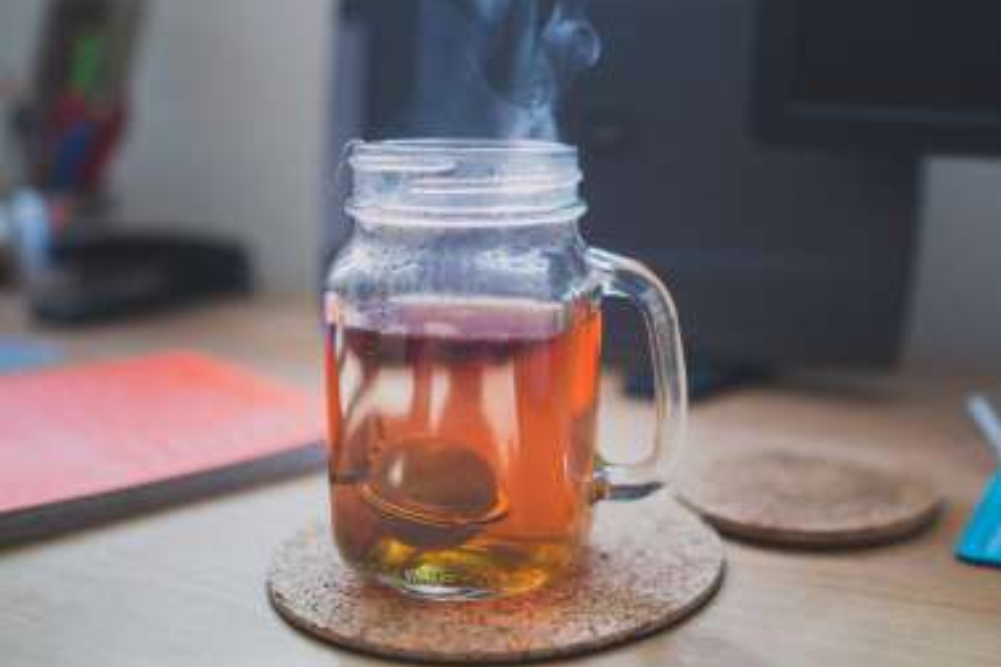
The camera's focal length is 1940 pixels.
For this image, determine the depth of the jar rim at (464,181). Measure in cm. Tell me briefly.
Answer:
From the lens, the jar rim at (464,181) is about 55.4 centimetres away.
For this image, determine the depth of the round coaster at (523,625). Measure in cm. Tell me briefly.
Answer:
From the lens, the round coaster at (523,625) is about 52.9 centimetres away.
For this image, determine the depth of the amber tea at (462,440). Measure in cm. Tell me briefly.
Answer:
From the lens, the amber tea at (462,440) is about 55.0 centimetres away.
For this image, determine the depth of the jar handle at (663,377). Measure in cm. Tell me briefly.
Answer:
From the lens, the jar handle at (663,377) is about 57.3 centimetres away.
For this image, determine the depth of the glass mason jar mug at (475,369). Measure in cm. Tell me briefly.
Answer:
From the lens, the glass mason jar mug at (475,369) is about 54.6 centimetres away.
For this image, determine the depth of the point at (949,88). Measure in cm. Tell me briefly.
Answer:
From the lens, the point at (949,88) is about 72.6 centimetres away.
